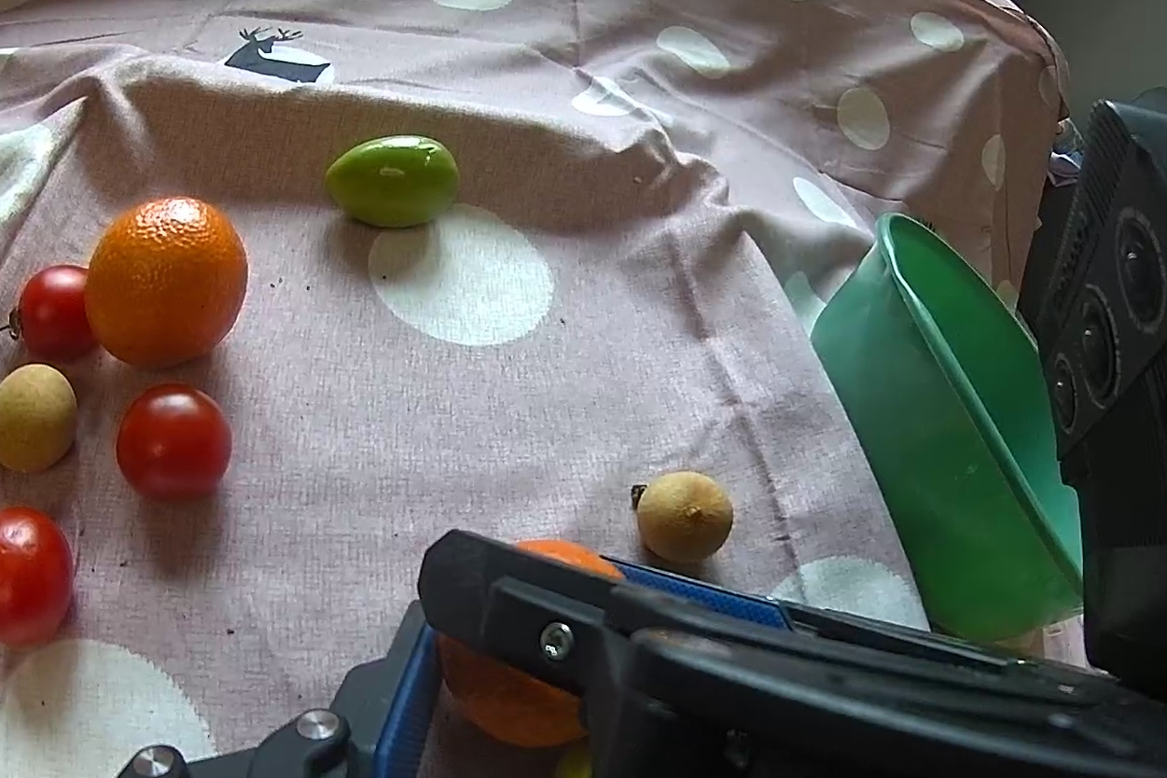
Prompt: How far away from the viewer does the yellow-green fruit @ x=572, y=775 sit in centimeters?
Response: 10.9 cm.

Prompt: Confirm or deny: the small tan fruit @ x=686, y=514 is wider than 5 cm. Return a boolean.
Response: False

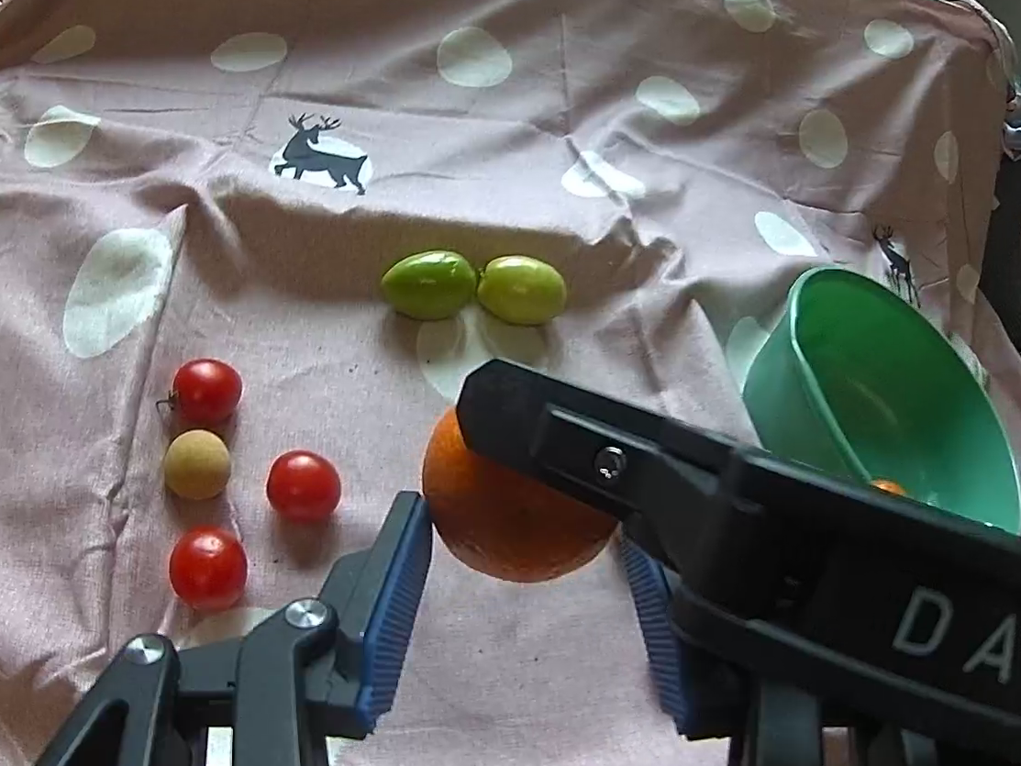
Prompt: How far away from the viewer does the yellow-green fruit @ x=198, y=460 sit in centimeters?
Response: 17.9 cm.

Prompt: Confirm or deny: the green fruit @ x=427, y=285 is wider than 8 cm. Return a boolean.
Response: False

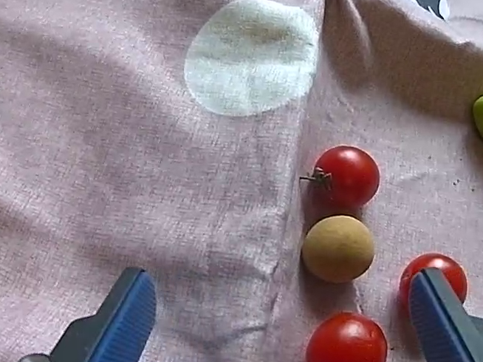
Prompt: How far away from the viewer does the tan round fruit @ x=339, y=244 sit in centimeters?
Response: 16.9 cm.

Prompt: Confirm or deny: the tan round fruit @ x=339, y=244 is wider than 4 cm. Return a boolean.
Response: False

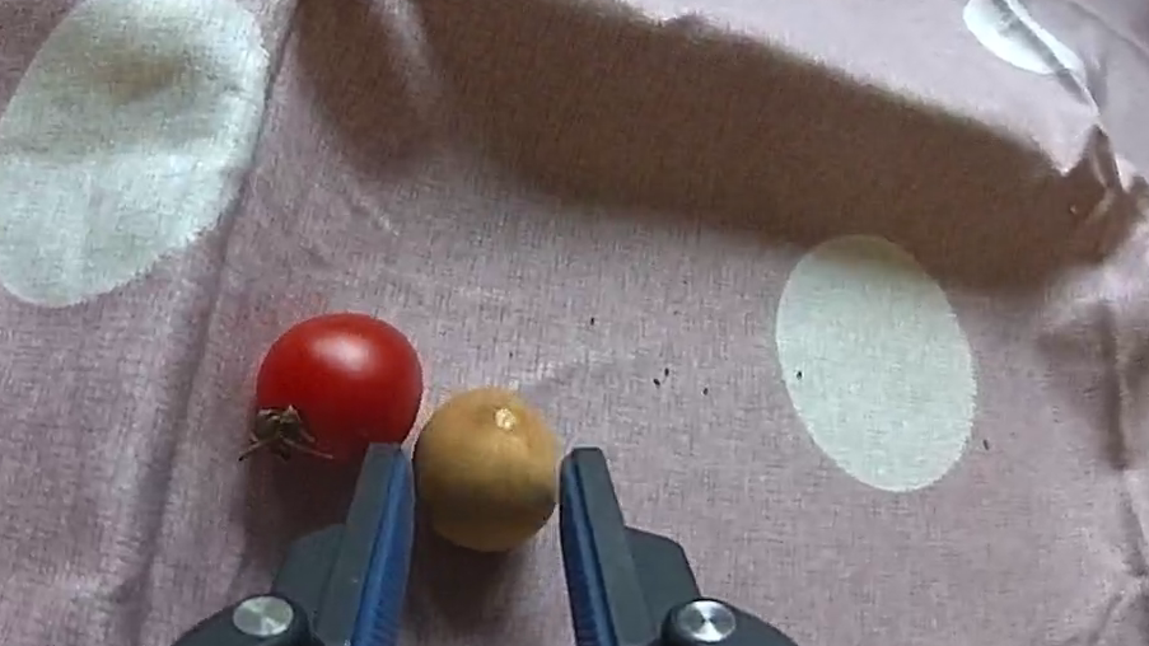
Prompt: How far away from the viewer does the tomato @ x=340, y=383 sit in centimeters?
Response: 12.4 cm.

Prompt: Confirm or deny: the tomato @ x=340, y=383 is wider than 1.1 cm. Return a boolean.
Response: True

